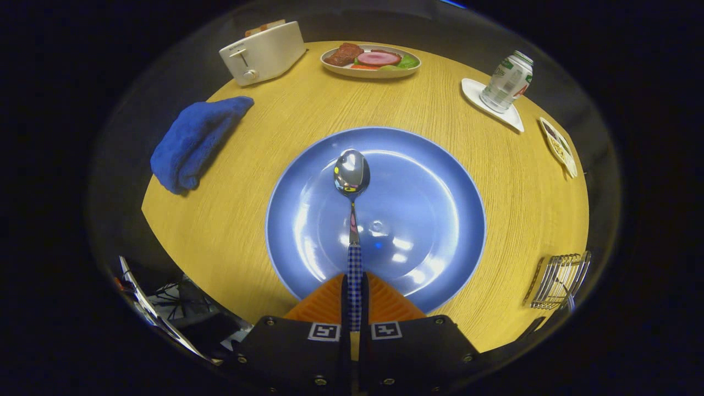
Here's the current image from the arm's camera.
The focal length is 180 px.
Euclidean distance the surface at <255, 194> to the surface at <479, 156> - 11.3 inches
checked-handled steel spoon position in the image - <352, 220>
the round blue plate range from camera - 6.8 inches
